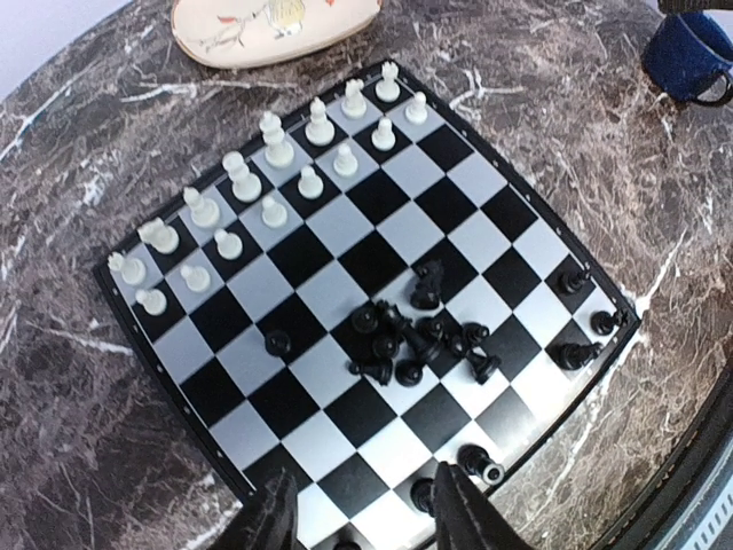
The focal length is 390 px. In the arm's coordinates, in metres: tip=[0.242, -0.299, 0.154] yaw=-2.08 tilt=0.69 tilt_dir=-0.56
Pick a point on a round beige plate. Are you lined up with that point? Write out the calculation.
Round beige plate: at (222, 33)
Going straight down, the gripper lands at: (356, 430)
Error right in the picture ≈ -0.118 m
Error up in the picture ≈ 0.325 m
Picture right, in the arm's axes = (cos(yaw), sin(yaw)) = (cos(-2.08), sin(-2.08)) = (-0.487, -0.873)
Picture up, in the arm's axes = (-sin(yaw), cos(yaw)) = (0.873, -0.487)
Move = error right × picture right + error up × picture up = -0.118 × (-0.487, -0.873) + 0.325 × (0.873, -0.487) = (0.341, -0.055) m
Goal = tip + move = (0.242, -0.299) + (0.341, -0.055) = (0.583, -0.354) m
Length of the move = √(0.341² + (-0.055)²) = 0.345 m
Lined up (within 0.02 m)? 0.345 ≥ 0.02, so no
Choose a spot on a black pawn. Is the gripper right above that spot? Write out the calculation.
Black pawn: at (380, 369)
Going straight down, the gripper lands at: (356, 430)
Error right in the picture ≈ 0.014 m
Error up in the picture ≈ 0.035 m
Picture right, in the arm's axes = (cos(yaw), sin(yaw)) = (cos(-2.08), sin(-2.08)) = (-0.487, -0.873)
Picture up, in the arm's axes = (-sin(yaw), cos(yaw)) = (0.873, -0.487)
Move = error right × picture right + error up × picture up = 0.014 × (-0.487, -0.873) + 0.035 × (0.873, -0.487) = (0.024, -0.029) m
Goal = tip + move = (0.242, -0.299) + (0.024, -0.029) = (0.266, -0.328) m
Length of the move = √(0.024² + (-0.029)²) = 0.038 m
Lined up (within 0.02 m)? 0.038 ≥ 0.02, so no
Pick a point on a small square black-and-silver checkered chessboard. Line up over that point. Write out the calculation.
Small square black-and-silver checkered chessboard: at (439, 197)
Going straight down, the gripper lands at: (356, 430)
Error right in the picture ≈ 0.056 m
Error up in the picture ≈ 0.144 m
Picture right, in the arm's axes = (cos(yaw), sin(yaw)) = (cos(-2.08), sin(-2.08)) = (-0.487, -0.873)
Picture up, in the arm's axes = (-sin(yaw), cos(yaw)) = (0.873, -0.487)
Move = error right × picture right + error up × picture up = 0.056 × (-0.487, -0.873) + 0.144 × (0.873, -0.487) = (0.098, -0.119) m
Goal = tip + move = (0.242, -0.299) + (0.098, -0.119) = (0.340, -0.418) m
Length of the move = √(0.098² + (-0.119)²) = 0.154 m
Lined up already (within 0.02 m)? 0.154 ≥ 0.02, so no
